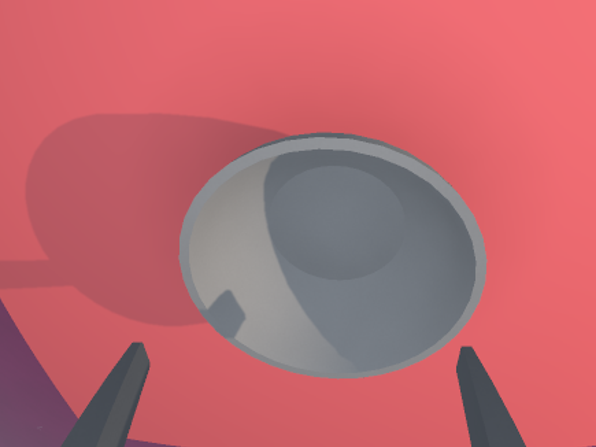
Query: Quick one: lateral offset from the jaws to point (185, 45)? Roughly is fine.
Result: About 3cm to the left.
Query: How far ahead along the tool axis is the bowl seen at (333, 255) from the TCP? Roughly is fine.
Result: Around 5cm to go.
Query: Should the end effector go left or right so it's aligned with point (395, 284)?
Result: From what I can see, right.
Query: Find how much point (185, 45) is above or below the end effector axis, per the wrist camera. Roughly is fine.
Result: Approximately 7cm up.
